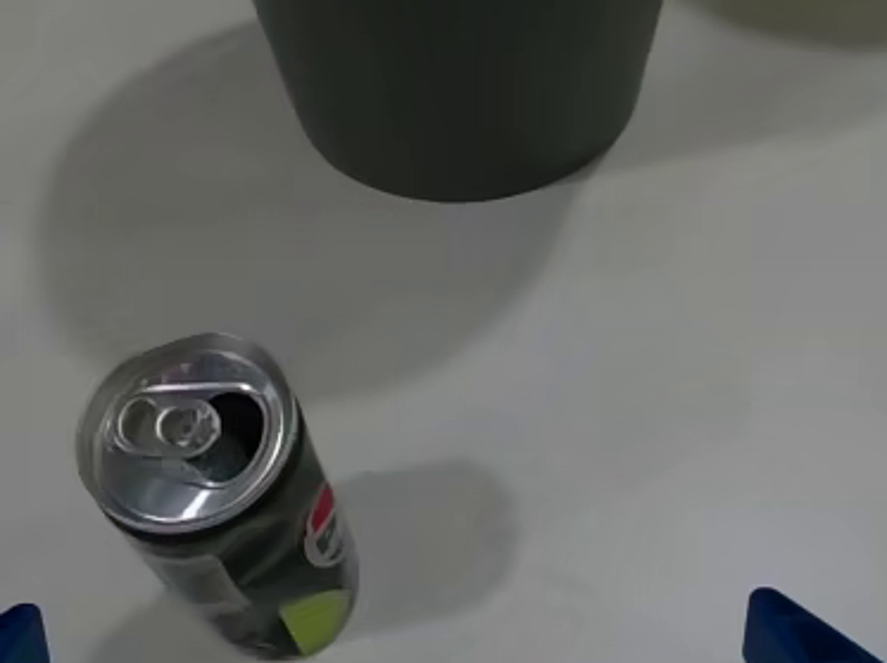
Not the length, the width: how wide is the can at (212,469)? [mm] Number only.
46
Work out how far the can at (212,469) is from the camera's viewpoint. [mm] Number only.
211
